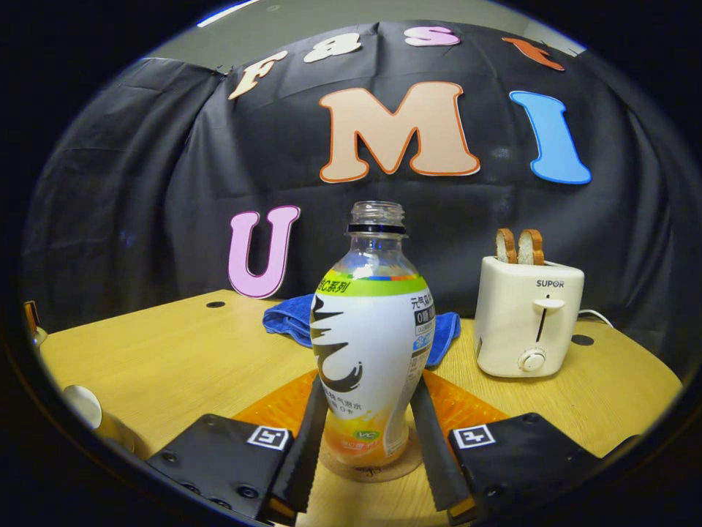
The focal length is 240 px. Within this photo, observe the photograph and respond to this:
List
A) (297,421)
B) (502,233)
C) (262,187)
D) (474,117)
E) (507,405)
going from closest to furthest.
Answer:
(297,421), (507,405), (502,233), (474,117), (262,187)

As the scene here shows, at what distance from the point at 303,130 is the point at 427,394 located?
0.674 m

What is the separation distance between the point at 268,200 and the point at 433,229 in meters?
0.452

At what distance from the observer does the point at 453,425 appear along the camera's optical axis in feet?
0.218

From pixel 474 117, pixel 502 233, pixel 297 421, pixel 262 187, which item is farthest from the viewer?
pixel 262 187

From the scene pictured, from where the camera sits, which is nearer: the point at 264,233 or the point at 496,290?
the point at 496,290

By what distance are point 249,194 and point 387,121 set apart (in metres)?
0.452

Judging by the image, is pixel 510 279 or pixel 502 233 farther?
pixel 502 233

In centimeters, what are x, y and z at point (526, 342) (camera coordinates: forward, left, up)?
(18.2, -18.4, -9.6)

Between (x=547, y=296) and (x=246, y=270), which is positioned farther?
(x=246, y=270)

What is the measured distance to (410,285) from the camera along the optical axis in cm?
8.8

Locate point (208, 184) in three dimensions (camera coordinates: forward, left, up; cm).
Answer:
(66.0, 50.1, 30.9)

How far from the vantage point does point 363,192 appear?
492 millimetres

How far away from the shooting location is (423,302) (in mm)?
87

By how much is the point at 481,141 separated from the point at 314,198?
414 millimetres

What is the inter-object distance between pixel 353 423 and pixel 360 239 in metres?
0.101

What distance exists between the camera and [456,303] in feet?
1.424

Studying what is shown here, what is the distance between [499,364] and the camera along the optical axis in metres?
0.203

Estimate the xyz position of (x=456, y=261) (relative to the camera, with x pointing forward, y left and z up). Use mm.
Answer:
(427, -208, 5)

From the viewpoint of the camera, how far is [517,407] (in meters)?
0.150

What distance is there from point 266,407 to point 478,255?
44.0cm

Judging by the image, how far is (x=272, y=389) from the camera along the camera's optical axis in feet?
0.706

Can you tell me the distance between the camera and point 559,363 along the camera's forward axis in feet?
0.538
